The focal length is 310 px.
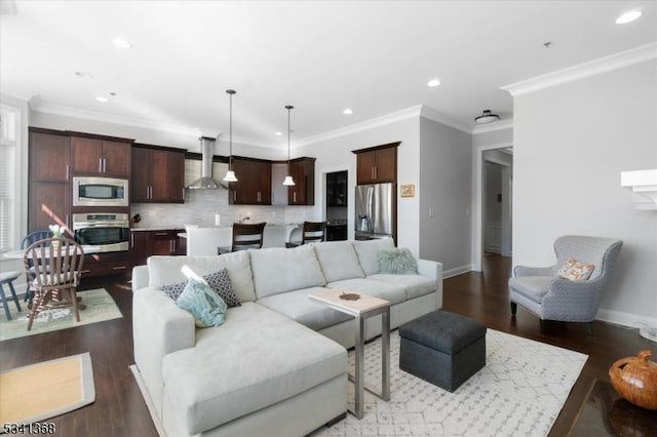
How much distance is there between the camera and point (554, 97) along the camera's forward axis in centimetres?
390

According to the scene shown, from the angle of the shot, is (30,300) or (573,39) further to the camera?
(30,300)

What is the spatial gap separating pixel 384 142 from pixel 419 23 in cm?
293

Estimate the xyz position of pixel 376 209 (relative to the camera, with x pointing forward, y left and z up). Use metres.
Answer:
(5.71, -0.88, 0.16)

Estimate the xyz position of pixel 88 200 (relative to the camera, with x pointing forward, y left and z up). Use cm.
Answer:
(506, 389, 29)

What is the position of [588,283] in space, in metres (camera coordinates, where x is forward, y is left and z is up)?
(3.02, -2.52, -0.63)

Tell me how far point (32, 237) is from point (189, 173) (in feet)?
8.82

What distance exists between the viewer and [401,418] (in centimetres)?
192

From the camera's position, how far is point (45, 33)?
9.87 ft

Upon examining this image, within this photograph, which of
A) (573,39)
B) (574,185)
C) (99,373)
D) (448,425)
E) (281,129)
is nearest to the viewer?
(448,425)

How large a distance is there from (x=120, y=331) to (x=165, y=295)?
4.99ft

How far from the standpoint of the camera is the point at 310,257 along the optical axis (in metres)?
3.33

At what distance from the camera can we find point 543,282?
3412 mm

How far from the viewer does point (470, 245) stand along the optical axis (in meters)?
6.27

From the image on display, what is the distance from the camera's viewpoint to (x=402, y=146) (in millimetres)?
5367

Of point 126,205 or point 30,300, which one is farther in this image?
point 126,205

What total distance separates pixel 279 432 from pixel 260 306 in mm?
1133

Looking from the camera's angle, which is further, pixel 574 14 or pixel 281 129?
pixel 281 129

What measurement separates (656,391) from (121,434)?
2.60 metres

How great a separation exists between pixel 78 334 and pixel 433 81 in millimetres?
4988

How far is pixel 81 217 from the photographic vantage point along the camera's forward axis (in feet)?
16.4

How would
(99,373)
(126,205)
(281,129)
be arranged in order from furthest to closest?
(281,129)
(126,205)
(99,373)

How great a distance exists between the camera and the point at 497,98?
4637 mm
